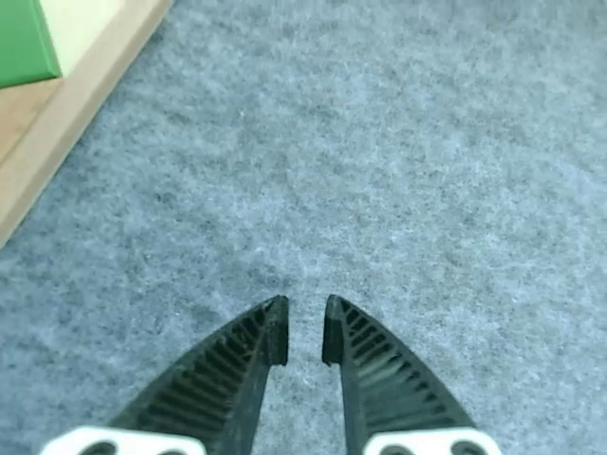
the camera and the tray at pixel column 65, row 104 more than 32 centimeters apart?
No

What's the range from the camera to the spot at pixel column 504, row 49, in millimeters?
The spot at pixel column 504, row 49 sits about 189 millimeters away.

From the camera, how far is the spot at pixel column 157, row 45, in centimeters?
About 15.8 centimeters.

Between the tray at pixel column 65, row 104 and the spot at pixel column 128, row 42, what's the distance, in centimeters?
About 3.1 centimeters, straight-line.

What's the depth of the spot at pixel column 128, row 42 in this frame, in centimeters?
I'd estimate 14.9 centimeters.

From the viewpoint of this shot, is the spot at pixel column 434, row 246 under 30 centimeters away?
Yes

